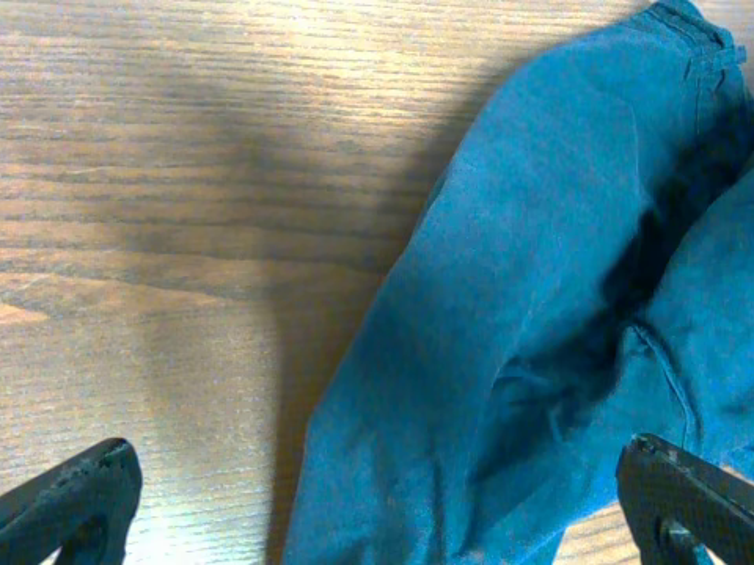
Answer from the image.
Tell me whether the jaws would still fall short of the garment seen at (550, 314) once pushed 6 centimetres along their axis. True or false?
True.
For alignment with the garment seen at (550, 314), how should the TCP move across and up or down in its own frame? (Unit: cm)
7.1 centimetres to the right, 3.3 centimetres down.
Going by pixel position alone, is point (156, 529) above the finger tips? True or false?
False.
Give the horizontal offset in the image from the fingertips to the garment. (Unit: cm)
7.1 centimetres to the right.
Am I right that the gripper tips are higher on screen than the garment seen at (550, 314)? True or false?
False.
